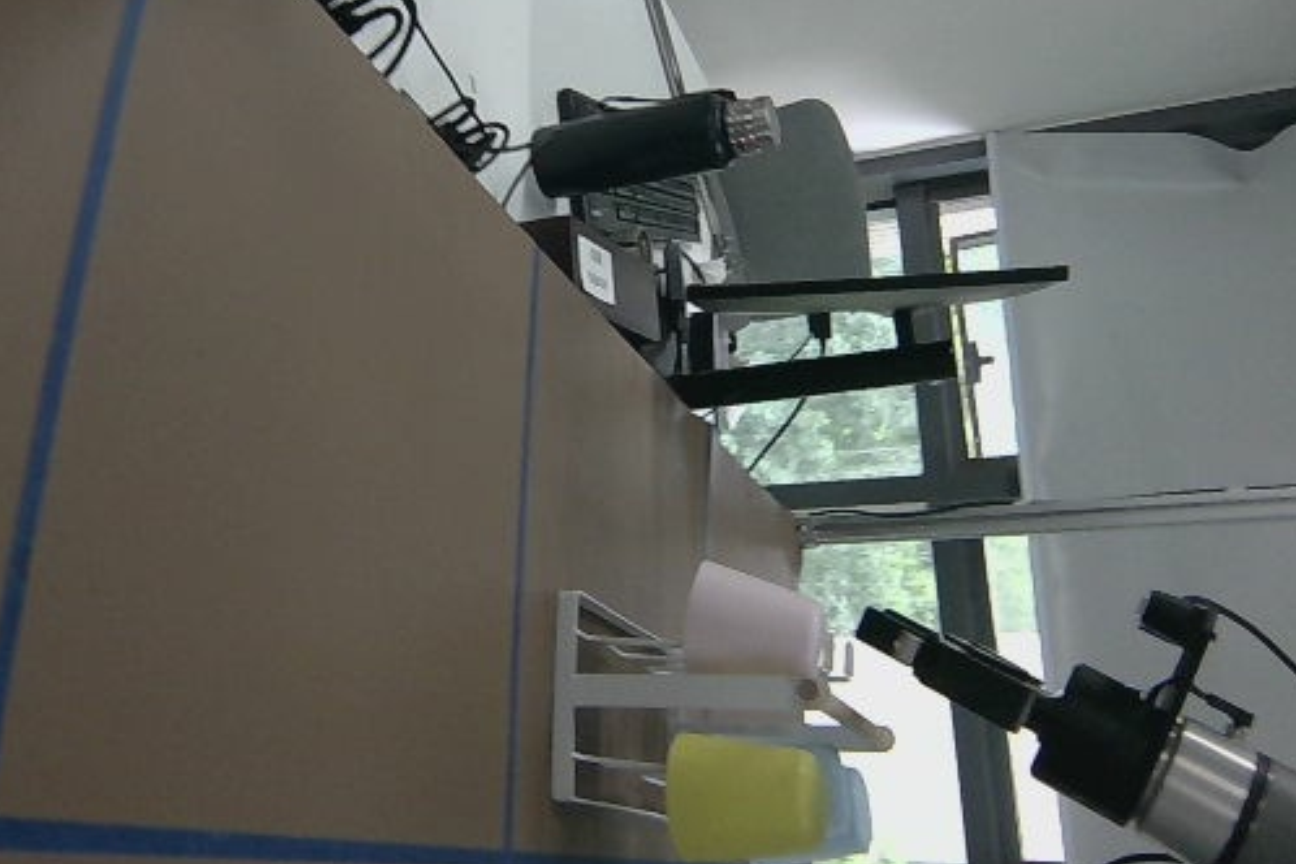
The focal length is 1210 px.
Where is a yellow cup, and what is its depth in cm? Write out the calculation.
Location: (742, 797)
Edges: (667, 797), (828, 797)
Size in the image = 828 - 667 = 161 px
Physical size ≈ 9.7 cm
Distance from the camera = focal length × physical size / size in the image = 1210 × 9.7 / 161 = 72.9 cm
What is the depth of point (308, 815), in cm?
51.0
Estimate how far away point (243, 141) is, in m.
0.546
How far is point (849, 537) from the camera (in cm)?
139.5
